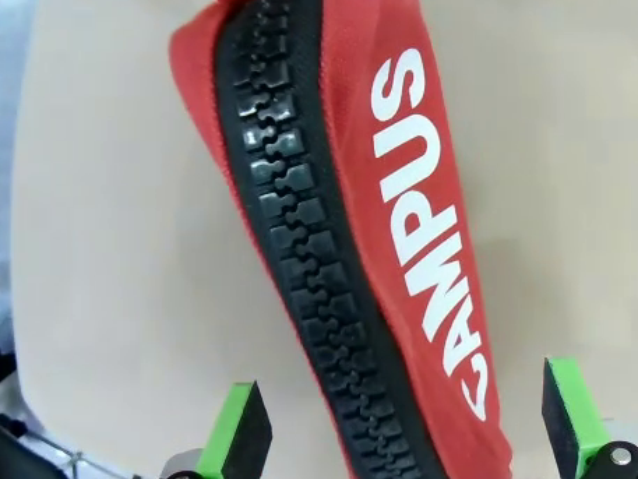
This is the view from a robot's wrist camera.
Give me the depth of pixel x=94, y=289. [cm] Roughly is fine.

25 cm

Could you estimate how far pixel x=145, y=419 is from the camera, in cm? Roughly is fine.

28 cm

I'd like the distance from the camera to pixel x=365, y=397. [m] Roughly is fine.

0.13 m

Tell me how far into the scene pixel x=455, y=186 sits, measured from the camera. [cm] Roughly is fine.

19 cm

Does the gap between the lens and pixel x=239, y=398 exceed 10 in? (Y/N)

N

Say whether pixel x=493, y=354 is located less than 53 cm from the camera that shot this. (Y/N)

Y

